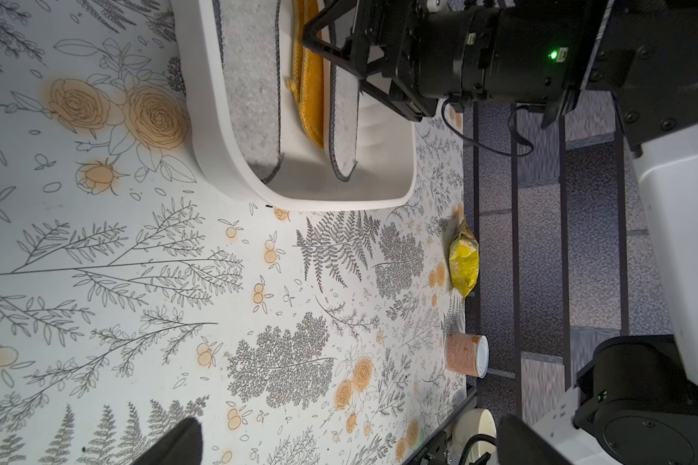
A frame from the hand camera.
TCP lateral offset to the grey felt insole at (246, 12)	left by 7.2 centimeters
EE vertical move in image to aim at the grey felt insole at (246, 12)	up
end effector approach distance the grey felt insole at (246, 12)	21.2 centimeters
